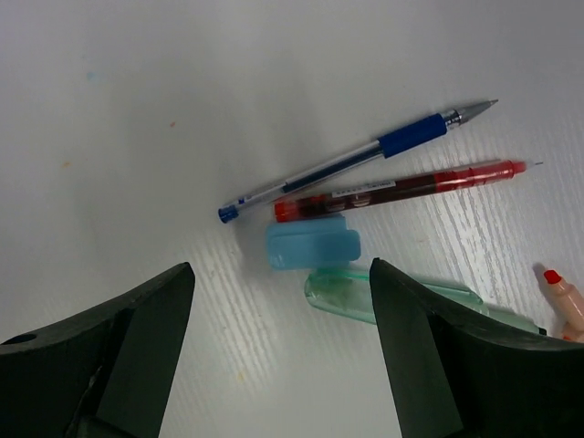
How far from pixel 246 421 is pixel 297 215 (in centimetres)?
12.4

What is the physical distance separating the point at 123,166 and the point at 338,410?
17.4 cm

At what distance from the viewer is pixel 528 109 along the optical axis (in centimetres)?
15.9

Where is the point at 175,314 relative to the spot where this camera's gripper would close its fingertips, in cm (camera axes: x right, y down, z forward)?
(-3.7, 1.4, -2.2)

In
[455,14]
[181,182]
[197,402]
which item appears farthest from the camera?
[197,402]

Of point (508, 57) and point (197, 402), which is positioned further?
point (197, 402)

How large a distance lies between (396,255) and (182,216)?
11.0 cm

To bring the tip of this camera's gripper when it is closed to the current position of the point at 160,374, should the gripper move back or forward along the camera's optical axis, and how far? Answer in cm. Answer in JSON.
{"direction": "back", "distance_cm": 3.7}

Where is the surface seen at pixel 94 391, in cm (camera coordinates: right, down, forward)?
(-4.3, 3.6, 7.6)

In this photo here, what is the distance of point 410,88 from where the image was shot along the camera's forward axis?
16.3cm

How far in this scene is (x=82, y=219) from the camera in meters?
0.194

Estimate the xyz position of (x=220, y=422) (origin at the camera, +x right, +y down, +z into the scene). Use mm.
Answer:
(-42, 116, 207)

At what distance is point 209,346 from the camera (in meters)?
0.199

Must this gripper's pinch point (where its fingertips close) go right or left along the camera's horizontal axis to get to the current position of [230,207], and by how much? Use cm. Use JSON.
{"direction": "left", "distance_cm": 2.6}

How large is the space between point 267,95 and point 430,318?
0.418 ft

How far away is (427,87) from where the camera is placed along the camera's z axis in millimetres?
163

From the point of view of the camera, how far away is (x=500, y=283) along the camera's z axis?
17.4cm

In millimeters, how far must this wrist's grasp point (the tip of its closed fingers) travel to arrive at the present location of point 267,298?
47

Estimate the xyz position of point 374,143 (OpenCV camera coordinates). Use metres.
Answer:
(0.037, -0.036, 0.167)

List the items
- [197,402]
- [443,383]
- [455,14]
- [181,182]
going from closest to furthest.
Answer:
1. [443,383]
2. [455,14]
3. [181,182]
4. [197,402]

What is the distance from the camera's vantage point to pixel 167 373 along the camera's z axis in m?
0.118

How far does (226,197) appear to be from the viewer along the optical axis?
18.2cm

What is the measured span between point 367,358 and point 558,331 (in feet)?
0.309

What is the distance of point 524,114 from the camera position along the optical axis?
0.160 meters

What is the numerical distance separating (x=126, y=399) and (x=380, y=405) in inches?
5.76

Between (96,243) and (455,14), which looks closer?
(455,14)

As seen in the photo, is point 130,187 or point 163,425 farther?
point 163,425
